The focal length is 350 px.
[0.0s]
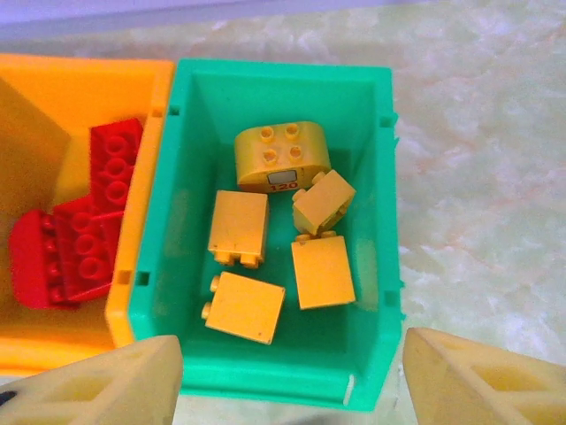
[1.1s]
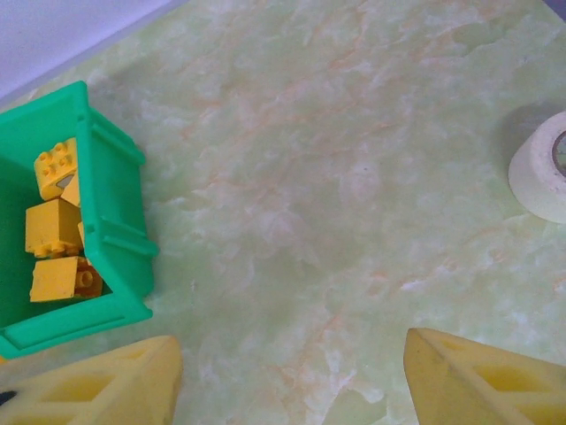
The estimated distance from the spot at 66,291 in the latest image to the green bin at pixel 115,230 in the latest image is 72 mm.
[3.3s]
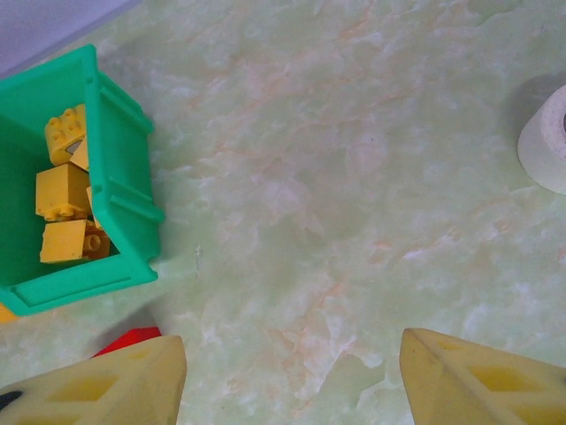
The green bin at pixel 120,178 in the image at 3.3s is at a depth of 252 mm.
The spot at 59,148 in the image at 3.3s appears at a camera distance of 291 mm.
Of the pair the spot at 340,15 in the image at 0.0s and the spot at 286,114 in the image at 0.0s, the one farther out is the spot at 340,15 in the image at 0.0s.
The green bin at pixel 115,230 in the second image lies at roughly 236 mm from the camera.
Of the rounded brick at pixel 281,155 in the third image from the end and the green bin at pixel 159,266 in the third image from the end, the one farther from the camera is the rounded brick.
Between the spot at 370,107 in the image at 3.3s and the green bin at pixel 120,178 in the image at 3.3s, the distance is 201 mm.
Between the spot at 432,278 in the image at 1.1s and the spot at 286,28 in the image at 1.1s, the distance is 262 mm.
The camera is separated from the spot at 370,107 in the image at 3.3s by 278 mm.
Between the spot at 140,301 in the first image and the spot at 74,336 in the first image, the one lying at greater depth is the spot at 74,336 in the first image.
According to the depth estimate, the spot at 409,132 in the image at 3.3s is 265 mm from the camera.
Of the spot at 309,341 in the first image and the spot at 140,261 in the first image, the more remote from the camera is the spot at 309,341 in the first image.
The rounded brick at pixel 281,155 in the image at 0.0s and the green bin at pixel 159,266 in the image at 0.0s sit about 98 mm from each other.
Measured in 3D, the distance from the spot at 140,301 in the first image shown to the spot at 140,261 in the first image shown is 18 mm.
